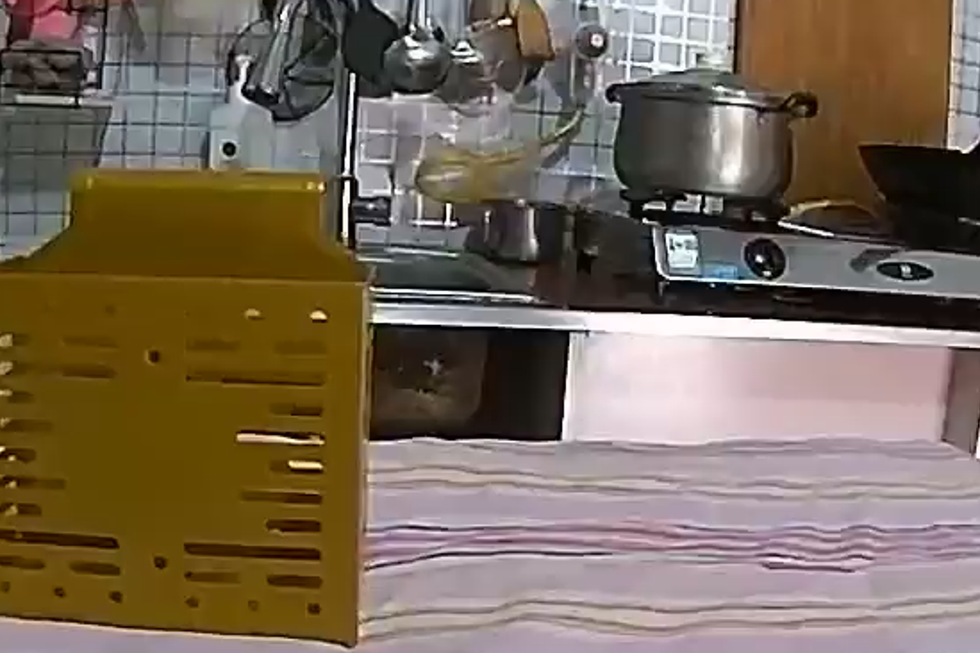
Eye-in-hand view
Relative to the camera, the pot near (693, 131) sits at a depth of 1370 mm.
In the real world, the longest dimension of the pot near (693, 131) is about 239 mm.
